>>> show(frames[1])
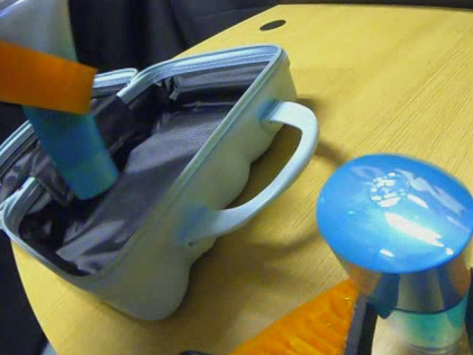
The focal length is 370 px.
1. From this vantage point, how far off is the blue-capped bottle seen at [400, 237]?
About 7.3 cm.
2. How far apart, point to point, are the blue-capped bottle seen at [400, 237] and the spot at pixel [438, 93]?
My estimate is 31.6 cm.
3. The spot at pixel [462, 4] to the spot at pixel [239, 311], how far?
Close to 59.6 cm.
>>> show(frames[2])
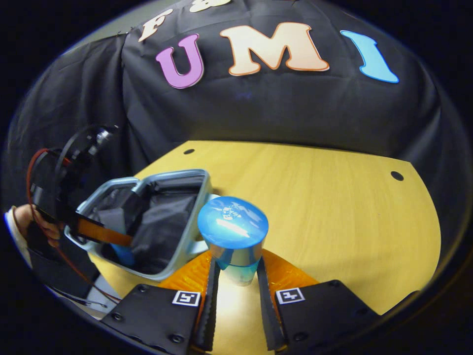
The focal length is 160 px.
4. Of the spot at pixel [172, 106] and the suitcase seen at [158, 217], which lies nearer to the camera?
The closer one is the suitcase seen at [158, 217].
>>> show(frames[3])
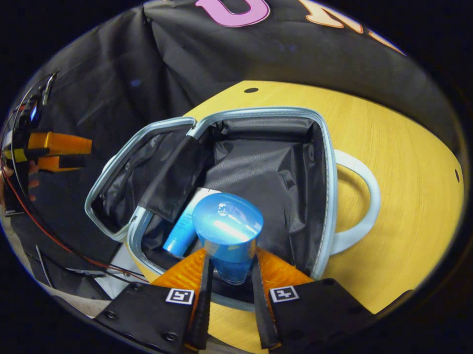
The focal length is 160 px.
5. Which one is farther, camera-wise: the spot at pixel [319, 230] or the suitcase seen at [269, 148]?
The suitcase seen at [269, 148] lies farther out.
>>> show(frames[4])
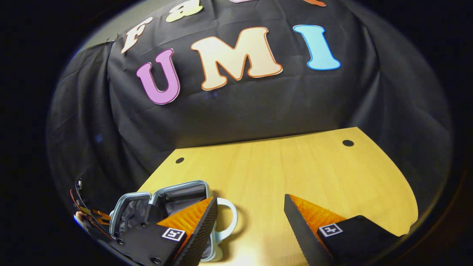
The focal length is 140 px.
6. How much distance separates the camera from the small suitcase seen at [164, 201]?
Looks like 38.9 cm.
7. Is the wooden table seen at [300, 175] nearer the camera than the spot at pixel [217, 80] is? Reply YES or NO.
YES
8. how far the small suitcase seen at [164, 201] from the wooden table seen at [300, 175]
Looks like 50.9 cm.
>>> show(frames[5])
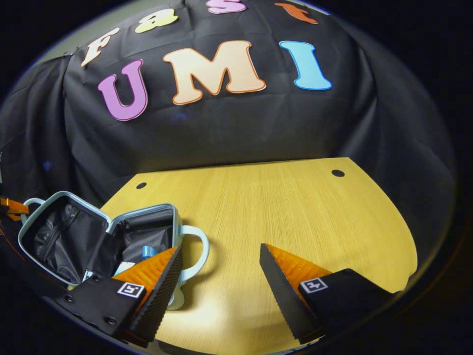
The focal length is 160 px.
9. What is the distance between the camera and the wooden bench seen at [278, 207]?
Approximately 45.5 cm.
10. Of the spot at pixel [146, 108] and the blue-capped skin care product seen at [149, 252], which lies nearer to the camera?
Looks like the blue-capped skin care product seen at [149, 252].
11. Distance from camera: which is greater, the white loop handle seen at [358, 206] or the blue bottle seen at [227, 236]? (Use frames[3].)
It's the white loop handle.
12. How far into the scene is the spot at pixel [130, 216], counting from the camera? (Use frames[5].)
Estimated at 37.3 cm.
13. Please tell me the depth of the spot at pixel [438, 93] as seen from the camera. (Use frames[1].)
I'd say 31.5 cm.
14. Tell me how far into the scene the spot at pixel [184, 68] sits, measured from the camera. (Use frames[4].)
I'd estimate 55.6 cm.
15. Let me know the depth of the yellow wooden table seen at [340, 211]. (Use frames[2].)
Somewhere near 29.8 cm.
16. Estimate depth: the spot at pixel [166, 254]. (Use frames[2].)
It's about 26.7 cm away.
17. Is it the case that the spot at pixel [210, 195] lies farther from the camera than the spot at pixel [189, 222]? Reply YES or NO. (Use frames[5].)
YES
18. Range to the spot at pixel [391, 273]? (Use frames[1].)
About 7.4 cm.
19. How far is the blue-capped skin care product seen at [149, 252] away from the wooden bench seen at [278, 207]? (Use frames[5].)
Estimated: 38.9 cm.
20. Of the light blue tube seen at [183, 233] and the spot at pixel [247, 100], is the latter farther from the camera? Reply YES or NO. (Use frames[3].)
YES
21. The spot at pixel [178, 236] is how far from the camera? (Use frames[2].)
The spot at pixel [178, 236] sits about 30.8 cm away.
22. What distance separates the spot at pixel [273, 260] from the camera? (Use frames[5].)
Its depth is about 11.4 cm.
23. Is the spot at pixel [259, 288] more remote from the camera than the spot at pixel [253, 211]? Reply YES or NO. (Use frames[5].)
NO
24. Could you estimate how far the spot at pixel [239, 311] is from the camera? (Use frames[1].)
24.1 cm from the camera.
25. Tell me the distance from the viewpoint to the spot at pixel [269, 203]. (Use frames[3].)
It's 23.2 cm away.
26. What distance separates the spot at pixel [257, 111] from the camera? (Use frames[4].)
Estimated at 62.2 cm.
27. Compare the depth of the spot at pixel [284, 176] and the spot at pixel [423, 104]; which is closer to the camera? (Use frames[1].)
The spot at pixel [284, 176] sits closer.
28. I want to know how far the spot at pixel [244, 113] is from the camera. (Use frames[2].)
It's 60.1 cm away.
